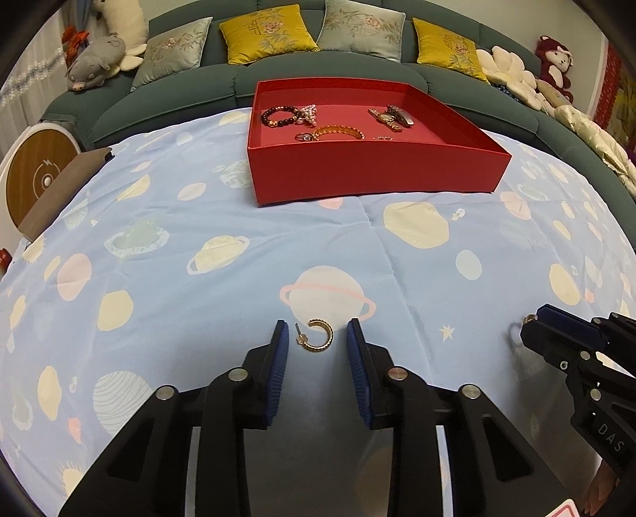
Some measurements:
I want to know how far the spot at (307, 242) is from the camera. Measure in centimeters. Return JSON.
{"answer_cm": 16.2}

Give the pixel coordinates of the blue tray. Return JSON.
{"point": null}

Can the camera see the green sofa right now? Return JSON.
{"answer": true}

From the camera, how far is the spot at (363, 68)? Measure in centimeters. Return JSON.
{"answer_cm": 66.4}

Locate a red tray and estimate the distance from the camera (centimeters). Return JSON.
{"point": [357, 172], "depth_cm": 16.9}

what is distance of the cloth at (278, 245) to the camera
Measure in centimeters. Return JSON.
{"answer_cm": 16.0}

